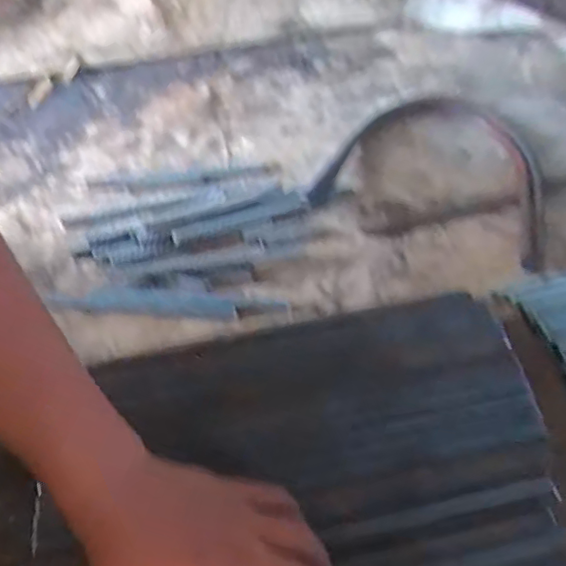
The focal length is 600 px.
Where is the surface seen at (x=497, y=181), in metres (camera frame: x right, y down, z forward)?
(0.217, -0.103, 0.613)

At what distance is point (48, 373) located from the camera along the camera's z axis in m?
0.32

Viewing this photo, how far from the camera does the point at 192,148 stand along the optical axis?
674mm

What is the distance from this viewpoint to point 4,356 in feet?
1.00

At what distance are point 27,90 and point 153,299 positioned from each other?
384mm

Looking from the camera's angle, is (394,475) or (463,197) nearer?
(394,475)

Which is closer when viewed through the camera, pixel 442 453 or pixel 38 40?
pixel 442 453

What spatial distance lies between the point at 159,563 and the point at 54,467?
0.240 feet

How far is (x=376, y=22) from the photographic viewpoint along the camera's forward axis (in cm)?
80.0

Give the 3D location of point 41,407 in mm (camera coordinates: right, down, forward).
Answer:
(-124, 64, 311)

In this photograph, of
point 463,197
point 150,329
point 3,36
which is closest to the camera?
point 150,329

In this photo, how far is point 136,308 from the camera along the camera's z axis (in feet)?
1.78

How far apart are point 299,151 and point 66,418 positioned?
1.420ft

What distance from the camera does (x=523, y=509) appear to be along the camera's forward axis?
0.40 m

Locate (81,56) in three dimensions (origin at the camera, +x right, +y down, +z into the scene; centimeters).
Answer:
(-26.2, -29.4, 78.5)

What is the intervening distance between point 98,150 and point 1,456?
0.36m

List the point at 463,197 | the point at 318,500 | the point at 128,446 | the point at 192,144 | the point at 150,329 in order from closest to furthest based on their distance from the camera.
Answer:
the point at 128,446 < the point at 318,500 < the point at 150,329 < the point at 463,197 < the point at 192,144

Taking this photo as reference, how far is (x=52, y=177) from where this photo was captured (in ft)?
2.13

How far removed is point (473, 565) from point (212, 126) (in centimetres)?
51.5

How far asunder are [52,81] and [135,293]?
372 mm

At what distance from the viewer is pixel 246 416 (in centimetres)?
42.0

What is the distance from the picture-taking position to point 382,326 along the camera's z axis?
480mm

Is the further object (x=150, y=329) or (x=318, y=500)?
(x=150, y=329)
